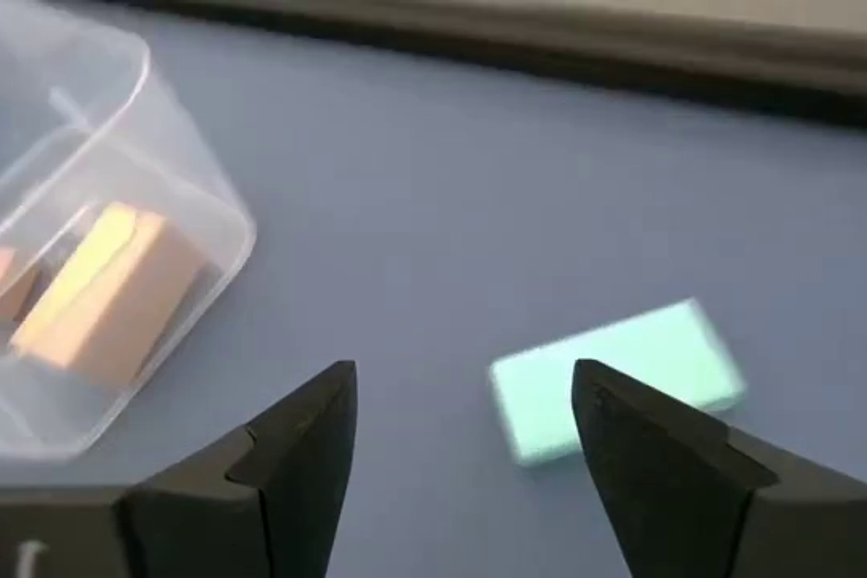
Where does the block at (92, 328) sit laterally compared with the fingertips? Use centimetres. 11.6 to the left
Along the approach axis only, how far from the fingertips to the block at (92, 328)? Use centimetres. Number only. 5.7
